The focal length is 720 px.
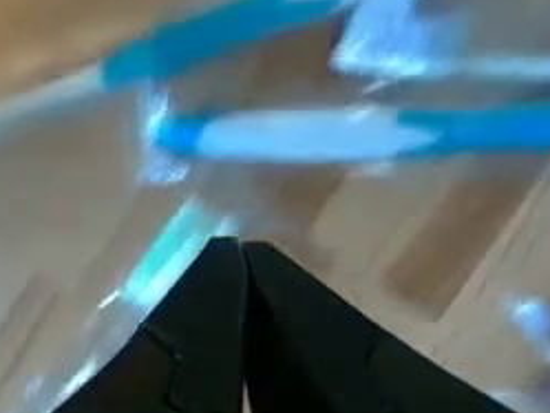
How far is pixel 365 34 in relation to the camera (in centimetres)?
18.9

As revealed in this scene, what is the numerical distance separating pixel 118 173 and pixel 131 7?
43 mm

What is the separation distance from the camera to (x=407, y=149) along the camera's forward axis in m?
0.197

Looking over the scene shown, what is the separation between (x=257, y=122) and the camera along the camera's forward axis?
0.187 meters

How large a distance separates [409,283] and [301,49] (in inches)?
2.77

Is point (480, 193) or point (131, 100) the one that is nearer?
point (131, 100)

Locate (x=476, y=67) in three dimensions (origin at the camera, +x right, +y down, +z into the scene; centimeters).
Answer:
(5.2, -3.7, 19.5)

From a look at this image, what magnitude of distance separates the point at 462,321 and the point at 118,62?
117mm

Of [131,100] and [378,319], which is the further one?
[378,319]

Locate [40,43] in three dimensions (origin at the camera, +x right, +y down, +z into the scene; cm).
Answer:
(-6.0, -4.2, 17.4)

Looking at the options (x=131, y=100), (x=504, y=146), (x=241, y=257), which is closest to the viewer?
(x=241, y=257)

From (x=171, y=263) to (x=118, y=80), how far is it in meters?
0.051

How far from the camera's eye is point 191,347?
0.235 ft

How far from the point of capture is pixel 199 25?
0.597 ft

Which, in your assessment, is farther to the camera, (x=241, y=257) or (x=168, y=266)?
(x=168, y=266)

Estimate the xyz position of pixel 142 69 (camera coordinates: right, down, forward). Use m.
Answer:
(-0.034, -0.035, 0.180)

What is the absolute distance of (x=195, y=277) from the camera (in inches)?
3.55

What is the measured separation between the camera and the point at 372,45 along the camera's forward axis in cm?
19.0

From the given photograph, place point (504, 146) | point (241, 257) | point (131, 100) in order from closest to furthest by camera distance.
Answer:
point (241, 257) → point (131, 100) → point (504, 146)

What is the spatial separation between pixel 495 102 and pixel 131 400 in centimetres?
16.0

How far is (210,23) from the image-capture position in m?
0.182

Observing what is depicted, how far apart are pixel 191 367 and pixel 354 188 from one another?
13.5cm

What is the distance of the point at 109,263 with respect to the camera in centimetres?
18.9
